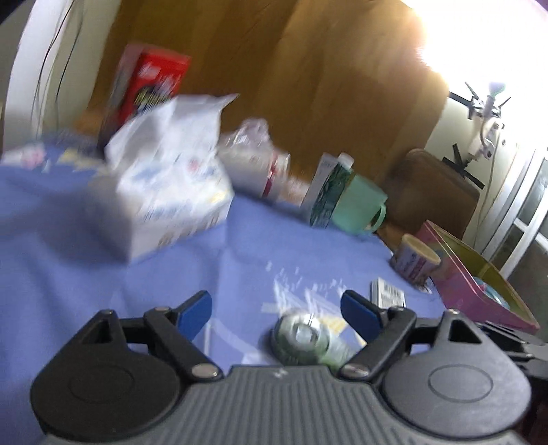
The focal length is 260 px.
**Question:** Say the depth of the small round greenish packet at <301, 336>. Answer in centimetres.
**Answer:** 18.9 centimetres

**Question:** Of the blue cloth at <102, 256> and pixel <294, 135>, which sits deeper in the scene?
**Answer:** pixel <294, 135>

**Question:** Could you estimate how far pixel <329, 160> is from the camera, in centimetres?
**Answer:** 41.4 centimetres

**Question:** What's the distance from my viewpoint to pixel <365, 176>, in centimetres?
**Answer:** 56.7 centimetres

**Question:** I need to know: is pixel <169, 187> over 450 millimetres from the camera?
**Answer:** no

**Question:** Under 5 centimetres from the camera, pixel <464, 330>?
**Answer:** no

